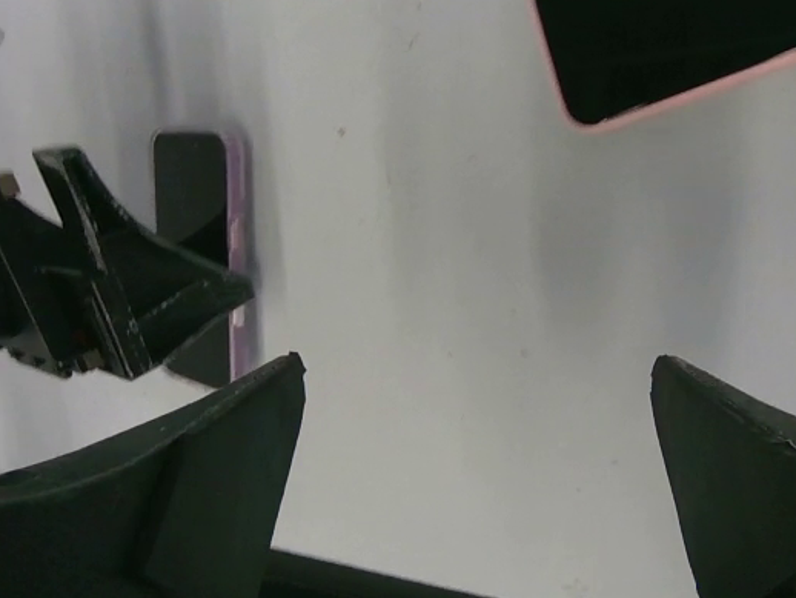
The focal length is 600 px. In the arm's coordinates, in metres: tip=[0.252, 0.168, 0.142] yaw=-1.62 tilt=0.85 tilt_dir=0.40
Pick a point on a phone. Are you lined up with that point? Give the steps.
Phone: at (200, 165)
Where the gripper would land if lowered straight down: (610, 299)
Error right in the picture ~ -0.232 m
Error up in the picture ~ 0.067 m
Picture right, in the arm's axes = (cos(yaw), sin(yaw)) = (cos(-1.62), sin(-1.62)) = (-0.049, -0.999)
Picture up, in the arm's axes = (-sin(yaw), cos(yaw)) = (0.999, -0.049)
Move = error right * picture right + error up * picture up = -0.232 * (-0.049, -0.999) + 0.067 * (0.999, -0.049) = (0.078, 0.228) m
New position = tip + move = (0.252, 0.168) + (0.078, 0.228) = (0.330, 0.396) m
Distance to move = sqrt(0.078**2 + 0.228**2) = 0.241 m
Lined up (within 0.02 m)? 0.241 >= 0.02, so no
